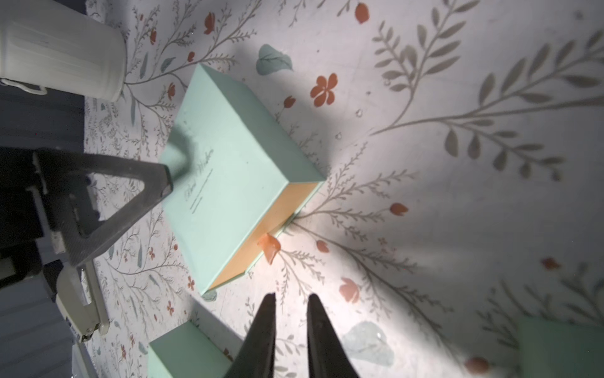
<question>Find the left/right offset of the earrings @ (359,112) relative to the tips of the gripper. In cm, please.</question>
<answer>Right by 3.2 cm</answer>
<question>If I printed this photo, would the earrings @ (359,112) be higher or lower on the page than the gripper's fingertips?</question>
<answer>Higher</answer>
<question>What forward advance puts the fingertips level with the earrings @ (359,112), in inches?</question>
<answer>1.9 in</answer>
